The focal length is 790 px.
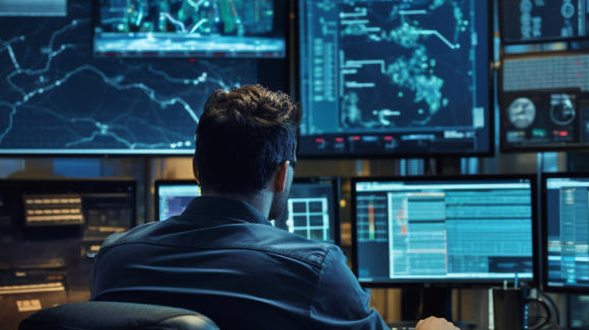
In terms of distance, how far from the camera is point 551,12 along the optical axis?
8.09ft

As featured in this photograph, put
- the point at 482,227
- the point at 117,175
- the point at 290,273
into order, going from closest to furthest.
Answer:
1. the point at 290,273
2. the point at 482,227
3. the point at 117,175

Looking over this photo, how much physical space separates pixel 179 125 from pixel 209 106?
115 centimetres

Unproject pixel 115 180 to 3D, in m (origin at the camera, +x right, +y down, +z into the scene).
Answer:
(-0.58, 0.05, 2.62)

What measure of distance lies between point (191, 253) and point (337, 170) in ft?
5.36

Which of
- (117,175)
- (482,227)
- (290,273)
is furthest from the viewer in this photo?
(117,175)

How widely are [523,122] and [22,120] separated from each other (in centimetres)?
159

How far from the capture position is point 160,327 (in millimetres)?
1021

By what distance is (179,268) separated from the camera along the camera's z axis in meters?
1.28

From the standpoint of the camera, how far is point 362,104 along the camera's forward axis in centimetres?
249

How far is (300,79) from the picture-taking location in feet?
8.41

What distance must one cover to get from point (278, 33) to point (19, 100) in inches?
33.3

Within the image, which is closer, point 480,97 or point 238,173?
point 238,173

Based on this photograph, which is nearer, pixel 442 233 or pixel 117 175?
pixel 442 233

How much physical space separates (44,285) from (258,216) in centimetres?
133

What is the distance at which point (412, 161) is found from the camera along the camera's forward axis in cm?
275

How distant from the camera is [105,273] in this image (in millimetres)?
1362

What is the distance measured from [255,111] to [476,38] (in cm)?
122

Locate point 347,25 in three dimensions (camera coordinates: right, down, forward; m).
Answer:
(0.17, -0.44, 2.52)

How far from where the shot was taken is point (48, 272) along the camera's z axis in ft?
8.35

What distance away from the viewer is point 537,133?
8.08 ft

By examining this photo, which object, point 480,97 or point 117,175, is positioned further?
point 117,175

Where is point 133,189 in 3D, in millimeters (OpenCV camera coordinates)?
(-523, 82, 2620)
